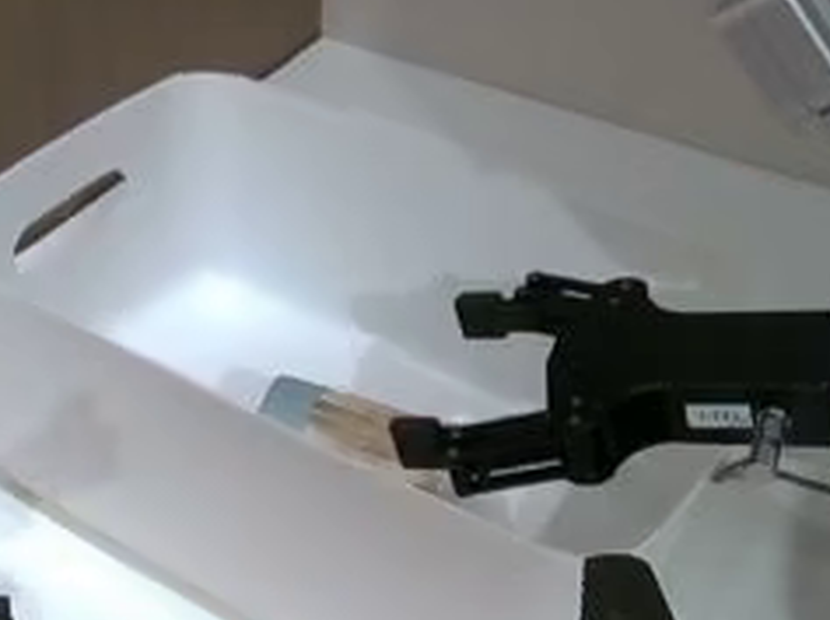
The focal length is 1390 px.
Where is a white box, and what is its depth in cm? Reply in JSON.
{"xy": [281, 232], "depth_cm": 68.7}
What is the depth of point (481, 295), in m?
0.546
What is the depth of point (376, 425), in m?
0.569
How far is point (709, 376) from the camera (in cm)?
44.5
